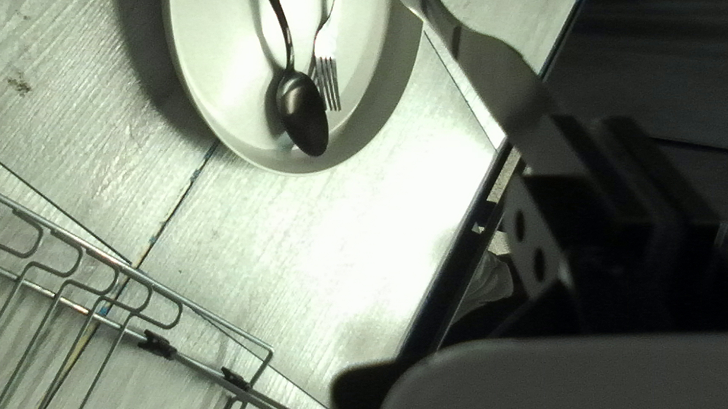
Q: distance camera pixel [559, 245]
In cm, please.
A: 12.7 centimetres
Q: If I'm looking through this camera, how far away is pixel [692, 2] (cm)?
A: 139.5 centimetres
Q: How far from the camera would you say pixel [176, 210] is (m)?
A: 0.502 metres
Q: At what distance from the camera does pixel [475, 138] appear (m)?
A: 0.772 metres
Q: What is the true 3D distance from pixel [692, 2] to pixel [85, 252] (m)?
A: 1.264 metres
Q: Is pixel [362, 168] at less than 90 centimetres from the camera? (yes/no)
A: yes
